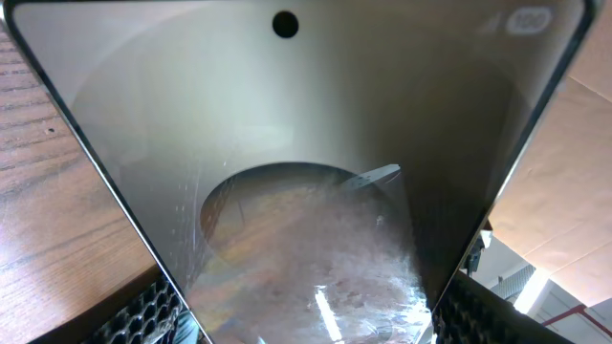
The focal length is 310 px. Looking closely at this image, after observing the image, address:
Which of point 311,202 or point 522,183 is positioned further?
point 522,183

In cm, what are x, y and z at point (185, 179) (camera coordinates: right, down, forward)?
(-2.5, 0.1, 6.4)

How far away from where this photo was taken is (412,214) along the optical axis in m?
0.066

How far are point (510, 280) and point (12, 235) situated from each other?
423.9 cm

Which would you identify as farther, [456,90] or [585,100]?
[585,100]

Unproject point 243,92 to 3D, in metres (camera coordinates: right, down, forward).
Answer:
(-0.011, -0.014, 0.054)

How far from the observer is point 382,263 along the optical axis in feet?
0.240

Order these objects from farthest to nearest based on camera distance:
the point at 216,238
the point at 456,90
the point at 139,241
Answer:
the point at 139,241 > the point at 216,238 > the point at 456,90

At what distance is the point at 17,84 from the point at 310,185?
0.116 metres

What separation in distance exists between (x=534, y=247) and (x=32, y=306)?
104.3 centimetres

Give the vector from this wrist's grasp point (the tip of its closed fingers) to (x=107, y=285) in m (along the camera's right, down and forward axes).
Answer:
(-0.171, 0.063, 0.168)

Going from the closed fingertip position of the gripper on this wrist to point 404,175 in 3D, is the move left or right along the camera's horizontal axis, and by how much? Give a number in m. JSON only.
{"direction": "right", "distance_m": 0.020}

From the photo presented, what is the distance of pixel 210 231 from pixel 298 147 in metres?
0.030

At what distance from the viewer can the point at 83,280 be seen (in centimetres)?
22.8

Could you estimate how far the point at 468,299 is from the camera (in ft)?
0.240

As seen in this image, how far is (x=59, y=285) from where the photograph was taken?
207 mm

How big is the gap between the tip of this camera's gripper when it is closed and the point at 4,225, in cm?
14.7

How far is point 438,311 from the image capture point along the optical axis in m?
0.088

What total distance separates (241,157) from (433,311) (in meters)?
0.072

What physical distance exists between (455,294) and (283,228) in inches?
1.88

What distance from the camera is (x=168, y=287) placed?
0.276 ft

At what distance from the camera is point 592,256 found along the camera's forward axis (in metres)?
0.786

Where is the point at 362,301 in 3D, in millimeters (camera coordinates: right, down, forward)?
(14, 33, 80)

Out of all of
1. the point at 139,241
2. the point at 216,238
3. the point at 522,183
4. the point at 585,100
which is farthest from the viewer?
the point at 522,183

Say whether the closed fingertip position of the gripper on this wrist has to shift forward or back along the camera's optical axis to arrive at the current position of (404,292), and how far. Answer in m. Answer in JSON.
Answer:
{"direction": "back", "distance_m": 0.017}

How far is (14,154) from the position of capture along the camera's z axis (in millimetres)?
124
